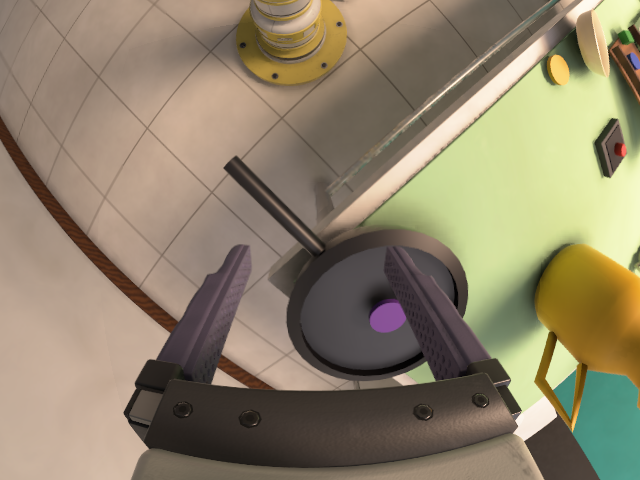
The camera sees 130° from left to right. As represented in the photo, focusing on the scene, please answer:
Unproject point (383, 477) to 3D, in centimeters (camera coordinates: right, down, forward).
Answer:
(1.1, 4.2, 3.6)

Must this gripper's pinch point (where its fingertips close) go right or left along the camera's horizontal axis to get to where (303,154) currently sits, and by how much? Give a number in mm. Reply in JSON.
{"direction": "left", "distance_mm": 64}

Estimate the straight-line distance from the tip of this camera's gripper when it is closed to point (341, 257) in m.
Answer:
0.184

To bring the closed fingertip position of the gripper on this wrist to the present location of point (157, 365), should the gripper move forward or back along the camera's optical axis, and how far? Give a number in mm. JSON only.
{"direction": "back", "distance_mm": 101}

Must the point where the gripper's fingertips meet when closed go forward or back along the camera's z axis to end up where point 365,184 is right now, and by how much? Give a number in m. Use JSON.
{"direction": "forward", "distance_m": 0.244}

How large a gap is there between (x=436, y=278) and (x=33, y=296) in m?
1.394

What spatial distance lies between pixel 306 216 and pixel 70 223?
1.273 m

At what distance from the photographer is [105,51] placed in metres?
0.825

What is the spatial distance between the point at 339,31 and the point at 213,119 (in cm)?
59.9

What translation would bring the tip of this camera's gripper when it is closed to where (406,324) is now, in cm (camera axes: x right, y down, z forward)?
(13.7, 12.2, 24.9)

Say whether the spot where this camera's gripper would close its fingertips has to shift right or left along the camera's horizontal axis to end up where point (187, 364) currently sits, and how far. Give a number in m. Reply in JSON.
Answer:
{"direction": "left", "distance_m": 0.040}

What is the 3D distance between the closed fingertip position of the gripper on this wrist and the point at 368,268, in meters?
0.219

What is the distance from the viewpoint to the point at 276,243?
1.209 metres

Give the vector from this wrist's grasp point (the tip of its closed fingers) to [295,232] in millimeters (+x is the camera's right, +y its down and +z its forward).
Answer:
(-30, -20, 184)

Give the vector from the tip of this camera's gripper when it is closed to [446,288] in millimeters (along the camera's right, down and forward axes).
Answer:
(191, 62, 224)

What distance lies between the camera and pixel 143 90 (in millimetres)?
926

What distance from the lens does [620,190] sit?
385mm

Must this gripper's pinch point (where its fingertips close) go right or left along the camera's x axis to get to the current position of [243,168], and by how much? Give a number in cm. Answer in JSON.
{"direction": "left", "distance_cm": 9.0}

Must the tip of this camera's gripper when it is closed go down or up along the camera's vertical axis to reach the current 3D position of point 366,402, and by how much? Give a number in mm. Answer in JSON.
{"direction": "down", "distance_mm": 25}

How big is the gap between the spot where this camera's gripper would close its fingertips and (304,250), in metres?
0.252
